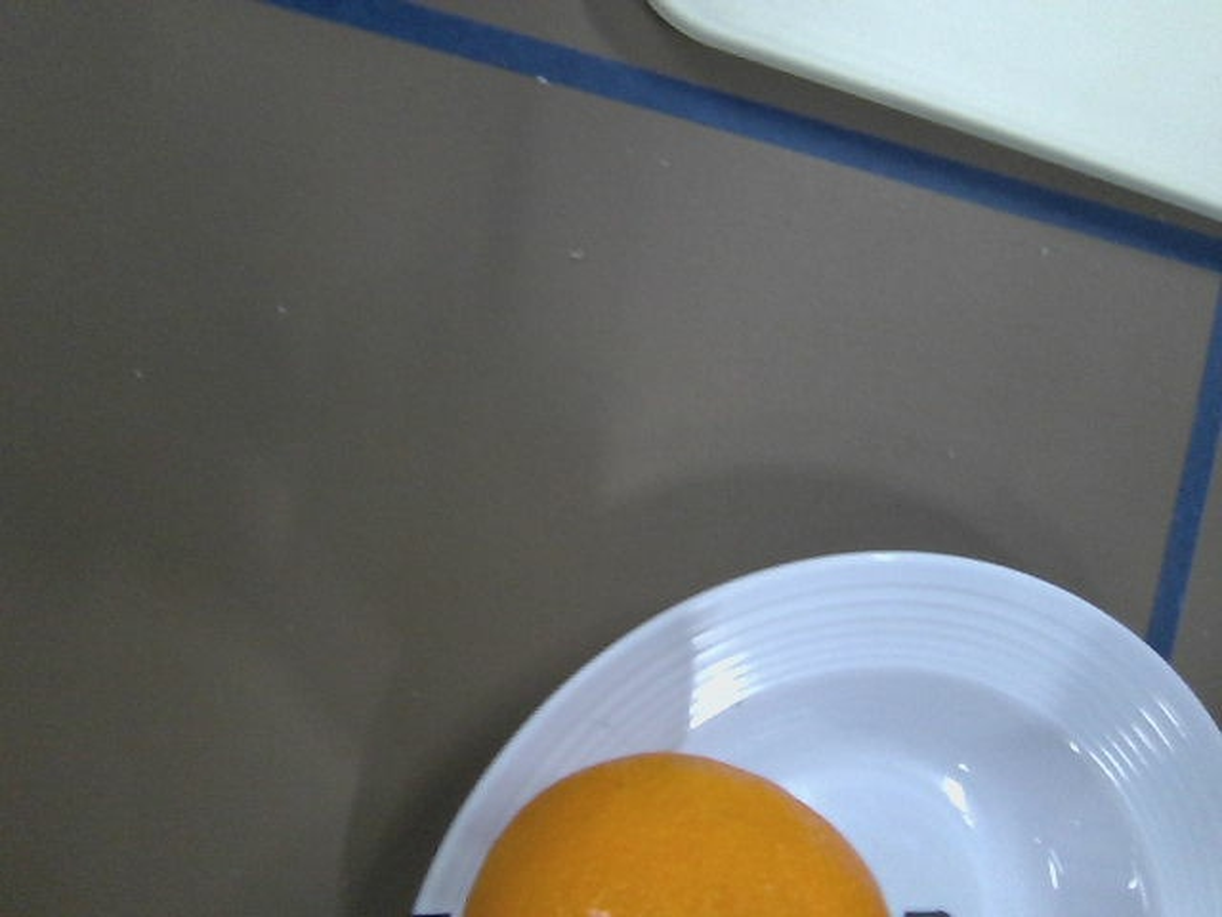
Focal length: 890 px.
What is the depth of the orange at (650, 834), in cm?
14.3
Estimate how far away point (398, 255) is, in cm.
21.9
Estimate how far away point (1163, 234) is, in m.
0.25
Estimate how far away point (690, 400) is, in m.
0.23
